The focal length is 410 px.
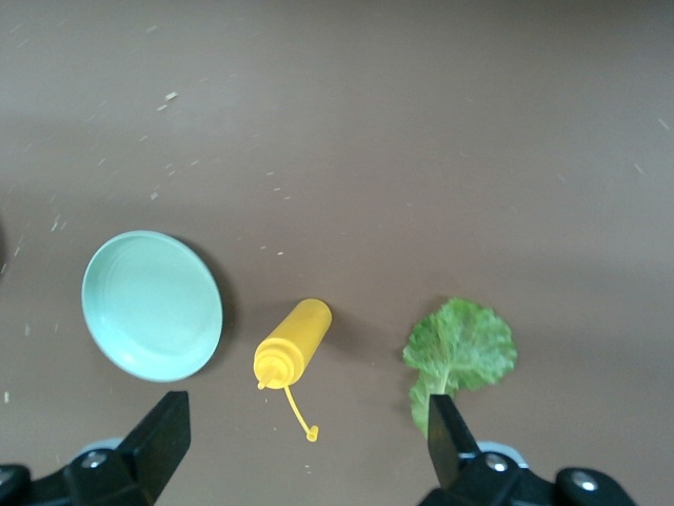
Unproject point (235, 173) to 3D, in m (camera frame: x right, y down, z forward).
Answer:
(-0.124, -0.097, 0.486)

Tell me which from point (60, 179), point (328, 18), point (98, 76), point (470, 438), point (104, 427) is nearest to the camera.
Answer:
point (470, 438)

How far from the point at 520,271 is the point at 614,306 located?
0.105 meters

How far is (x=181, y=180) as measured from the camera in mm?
501

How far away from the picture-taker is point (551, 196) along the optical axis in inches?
16.76

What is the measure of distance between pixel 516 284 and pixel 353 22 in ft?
1.092

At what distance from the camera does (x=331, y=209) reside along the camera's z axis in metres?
0.472

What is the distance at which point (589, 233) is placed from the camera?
42.6cm

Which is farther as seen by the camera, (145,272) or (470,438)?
(145,272)

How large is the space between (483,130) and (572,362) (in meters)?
0.276

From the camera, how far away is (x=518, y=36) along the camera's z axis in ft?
1.319

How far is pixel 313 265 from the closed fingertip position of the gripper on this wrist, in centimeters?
33.1

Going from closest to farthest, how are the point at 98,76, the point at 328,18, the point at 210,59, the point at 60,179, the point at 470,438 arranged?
the point at 470,438 → the point at 328,18 → the point at 210,59 → the point at 98,76 → the point at 60,179

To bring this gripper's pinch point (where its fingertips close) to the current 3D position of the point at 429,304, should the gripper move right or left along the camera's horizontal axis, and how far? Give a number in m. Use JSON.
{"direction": "right", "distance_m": 0.115}

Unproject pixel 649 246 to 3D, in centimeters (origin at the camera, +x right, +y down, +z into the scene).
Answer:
(32.0, -0.9, 41.7)

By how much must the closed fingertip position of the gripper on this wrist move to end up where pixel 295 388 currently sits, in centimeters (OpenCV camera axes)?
(-4.6, 11.4, 36.5)

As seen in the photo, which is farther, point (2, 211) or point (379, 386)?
point (2, 211)

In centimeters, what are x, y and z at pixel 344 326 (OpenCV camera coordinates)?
(0.7, 8.7, 49.8)

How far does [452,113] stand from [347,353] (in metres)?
0.302

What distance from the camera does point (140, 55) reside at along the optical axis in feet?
1.574

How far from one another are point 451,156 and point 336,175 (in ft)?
0.417

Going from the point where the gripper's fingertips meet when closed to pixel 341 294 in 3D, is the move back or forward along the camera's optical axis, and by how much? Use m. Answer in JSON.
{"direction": "forward", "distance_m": 0.327}

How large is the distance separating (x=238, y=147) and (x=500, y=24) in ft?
1.009

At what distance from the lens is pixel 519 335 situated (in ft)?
1.510

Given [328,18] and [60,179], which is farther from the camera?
[60,179]

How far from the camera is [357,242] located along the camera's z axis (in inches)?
18.69

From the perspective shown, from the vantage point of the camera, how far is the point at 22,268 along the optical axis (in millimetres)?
573
